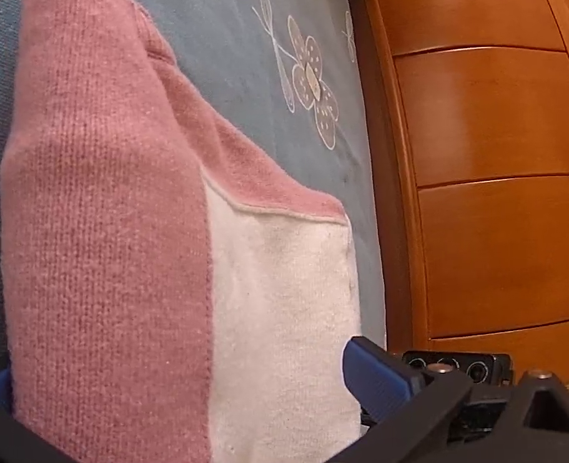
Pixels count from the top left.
Estimate the distance between the camera and the surface at (70, 141). Answer in mm.
=> 93
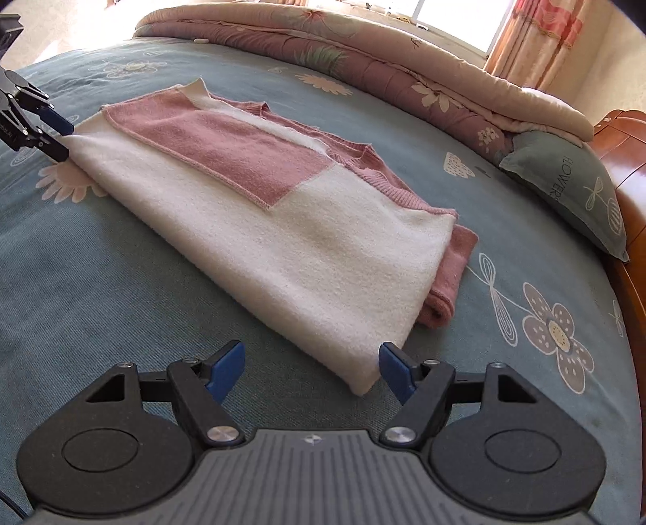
Estimate the distance between the camera and the surface at (233, 471). Answer in mm.
=> 47
